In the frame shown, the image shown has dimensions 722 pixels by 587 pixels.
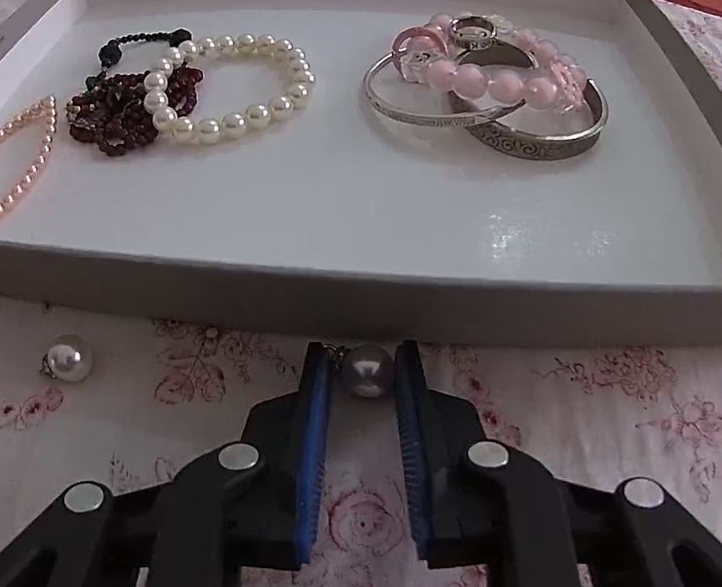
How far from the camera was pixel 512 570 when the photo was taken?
2.20 inches

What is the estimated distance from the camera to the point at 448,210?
0.524ft

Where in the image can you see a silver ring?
[476,31]

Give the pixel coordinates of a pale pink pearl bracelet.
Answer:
[2,166]

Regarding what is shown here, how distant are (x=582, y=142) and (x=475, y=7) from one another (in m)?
0.11

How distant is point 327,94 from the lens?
0.19 m

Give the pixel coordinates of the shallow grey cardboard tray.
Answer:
[332,294]

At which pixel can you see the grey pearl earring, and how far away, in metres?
[369,370], 0.122 metres

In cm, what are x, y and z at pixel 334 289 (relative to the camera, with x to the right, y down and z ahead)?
(-0.6, -0.1, 10.9)

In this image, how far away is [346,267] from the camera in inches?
5.84

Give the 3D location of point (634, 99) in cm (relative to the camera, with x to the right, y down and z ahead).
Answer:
(12.5, -8.4, 19.5)

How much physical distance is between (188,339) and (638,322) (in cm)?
11.9

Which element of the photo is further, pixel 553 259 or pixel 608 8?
pixel 608 8

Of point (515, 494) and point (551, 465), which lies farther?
point (551, 465)

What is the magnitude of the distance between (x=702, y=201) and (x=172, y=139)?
0.671ft

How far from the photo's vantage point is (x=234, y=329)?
13.4 cm

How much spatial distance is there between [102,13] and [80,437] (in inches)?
9.50

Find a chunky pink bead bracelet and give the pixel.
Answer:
(497, 79)

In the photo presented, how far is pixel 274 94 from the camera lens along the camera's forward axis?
19.0cm

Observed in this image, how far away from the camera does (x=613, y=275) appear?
146mm

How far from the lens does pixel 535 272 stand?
14.8 cm

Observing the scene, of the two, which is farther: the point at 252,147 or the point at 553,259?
the point at 252,147

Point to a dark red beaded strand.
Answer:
[129,108]
